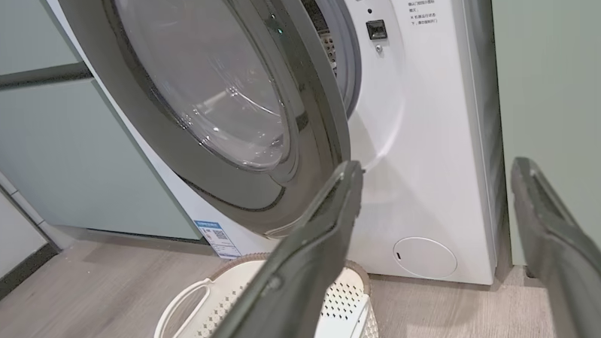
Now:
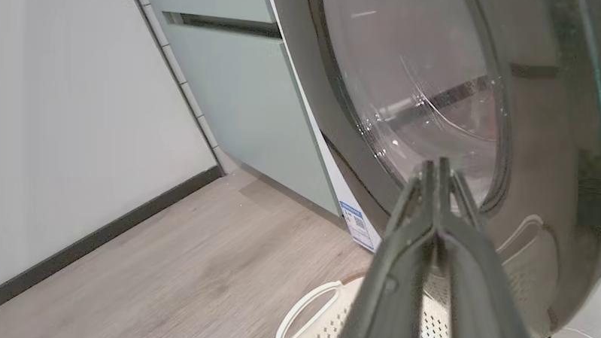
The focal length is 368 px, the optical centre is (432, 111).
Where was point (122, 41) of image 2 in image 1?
out of view
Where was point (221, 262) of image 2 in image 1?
[80, 331]
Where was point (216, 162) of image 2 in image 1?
[46, 239]
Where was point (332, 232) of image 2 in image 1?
[198, 262]
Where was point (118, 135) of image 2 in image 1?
out of view
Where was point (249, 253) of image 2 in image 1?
[110, 311]
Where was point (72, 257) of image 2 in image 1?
out of view
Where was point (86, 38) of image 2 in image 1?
out of view
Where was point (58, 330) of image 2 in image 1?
out of view
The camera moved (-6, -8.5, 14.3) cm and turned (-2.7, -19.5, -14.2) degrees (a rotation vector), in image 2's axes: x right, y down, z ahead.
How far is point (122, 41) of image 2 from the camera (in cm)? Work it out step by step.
In image 1: out of view, so can't triangulate
Estimated depth ≈ 86.3 cm
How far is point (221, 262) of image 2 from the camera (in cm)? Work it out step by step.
In image 1: (80, 331)
Lens distortion: too large to triangulate
Estimated depth ≈ 83.3 cm
